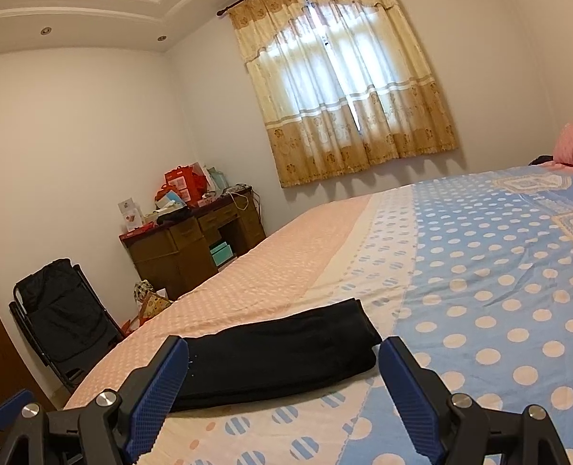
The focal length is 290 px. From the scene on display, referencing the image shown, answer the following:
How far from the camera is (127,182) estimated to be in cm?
216.3

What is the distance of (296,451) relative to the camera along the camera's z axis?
0.767ft

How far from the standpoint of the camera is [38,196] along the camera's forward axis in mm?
1480

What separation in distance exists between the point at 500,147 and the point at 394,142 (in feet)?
2.867

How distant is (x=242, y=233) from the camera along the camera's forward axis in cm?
252.5

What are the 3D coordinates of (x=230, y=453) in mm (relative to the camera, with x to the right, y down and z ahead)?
(-59, 233, 242)

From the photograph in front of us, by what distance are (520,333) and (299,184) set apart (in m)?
2.318

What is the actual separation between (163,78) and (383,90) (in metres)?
2.205

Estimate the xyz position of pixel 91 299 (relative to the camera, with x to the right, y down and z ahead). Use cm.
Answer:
(-123.3, 39.3, 151.6)

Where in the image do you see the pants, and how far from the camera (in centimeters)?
(279,357), 35.0 centimeters

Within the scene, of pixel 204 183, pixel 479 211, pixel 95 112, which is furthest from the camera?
pixel 204 183

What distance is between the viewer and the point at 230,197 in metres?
2.458

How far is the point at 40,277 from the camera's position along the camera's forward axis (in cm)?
133.8

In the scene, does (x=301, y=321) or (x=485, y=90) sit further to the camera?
(x=485, y=90)

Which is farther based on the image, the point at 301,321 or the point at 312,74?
the point at 312,74

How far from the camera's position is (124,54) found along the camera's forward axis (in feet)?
7.236

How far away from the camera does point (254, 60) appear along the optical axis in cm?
231.8

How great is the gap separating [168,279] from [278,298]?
159.2 cm
